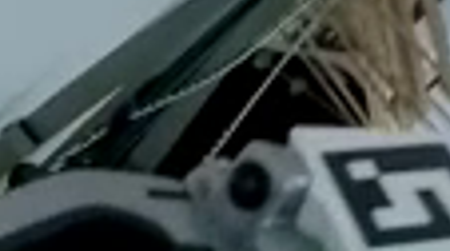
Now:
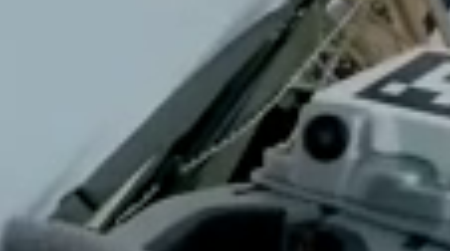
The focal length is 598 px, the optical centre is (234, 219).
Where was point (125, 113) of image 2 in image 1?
[83, 49]
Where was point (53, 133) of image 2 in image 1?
[1, 60]
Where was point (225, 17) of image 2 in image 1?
out of view
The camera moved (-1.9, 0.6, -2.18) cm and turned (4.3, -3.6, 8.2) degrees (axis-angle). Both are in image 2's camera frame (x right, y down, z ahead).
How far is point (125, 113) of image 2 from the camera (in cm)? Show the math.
Match in image 1: (83, 49)
Lens distortion: too large to triangulate
Estimated depth ≈ 61.3 cm
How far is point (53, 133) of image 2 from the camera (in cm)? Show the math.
Match in image 1: (1, 60)
Lens distortion: too large to triangulate
Estimated depth ≈ 52.7 cm
